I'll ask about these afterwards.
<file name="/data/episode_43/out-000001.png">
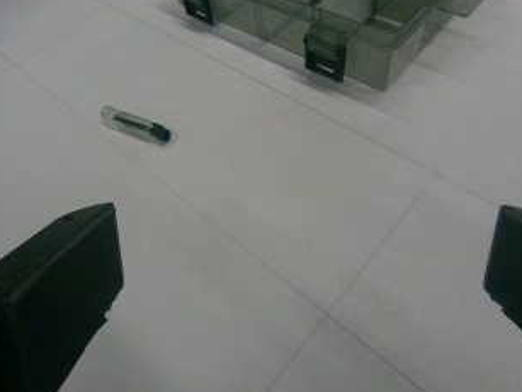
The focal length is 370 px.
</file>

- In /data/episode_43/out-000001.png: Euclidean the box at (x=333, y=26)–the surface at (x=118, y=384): 20.8 centimetres
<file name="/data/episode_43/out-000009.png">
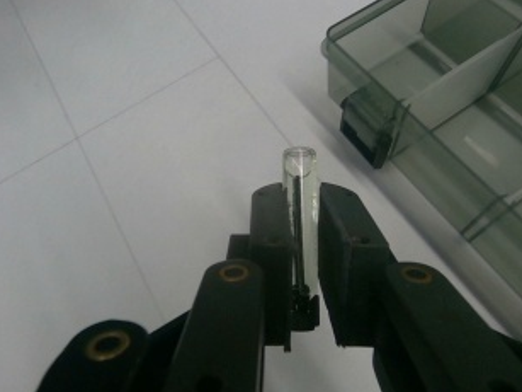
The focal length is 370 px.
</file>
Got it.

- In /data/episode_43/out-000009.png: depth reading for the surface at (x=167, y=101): 20.7 centimetres
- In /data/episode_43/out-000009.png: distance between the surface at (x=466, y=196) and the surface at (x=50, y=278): 18.2 centimetres
